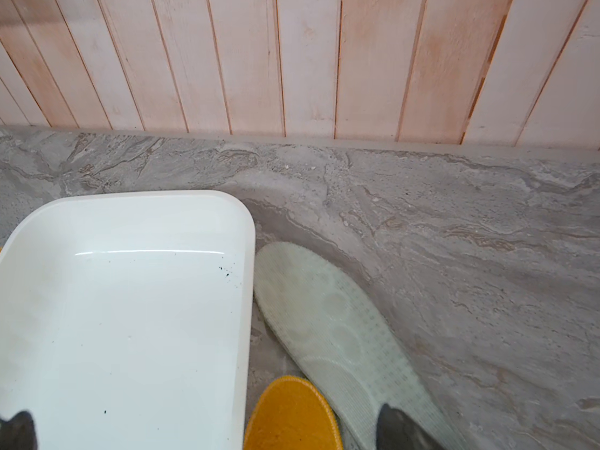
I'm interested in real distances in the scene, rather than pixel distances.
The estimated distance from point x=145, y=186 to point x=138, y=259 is 11.9 cm.
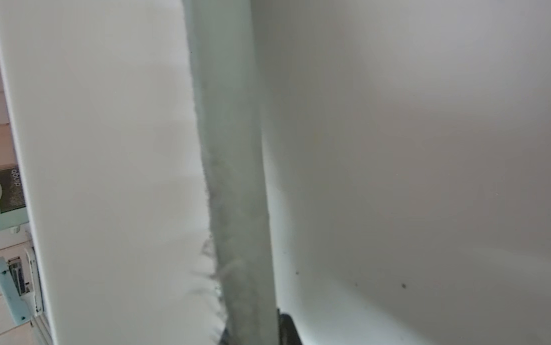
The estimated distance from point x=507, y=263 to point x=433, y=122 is 3.1 cm.
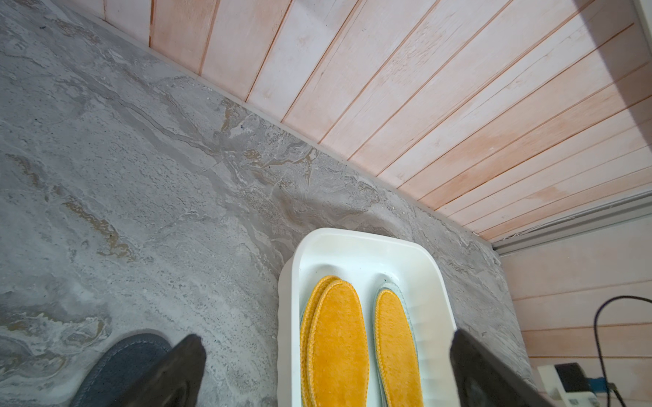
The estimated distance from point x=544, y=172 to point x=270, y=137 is 52.9 cm.
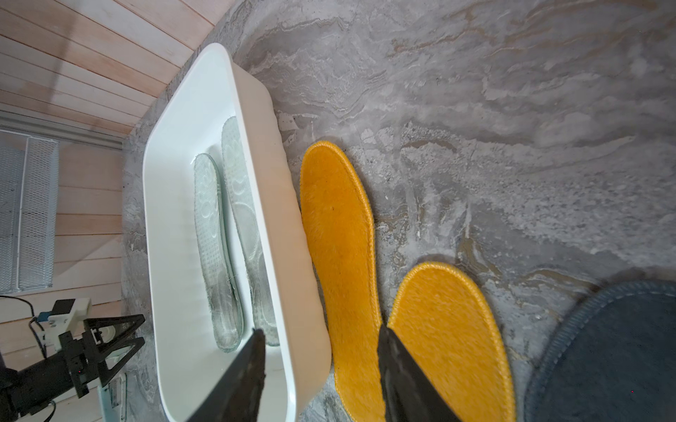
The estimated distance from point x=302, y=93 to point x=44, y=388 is 51.3 cm.
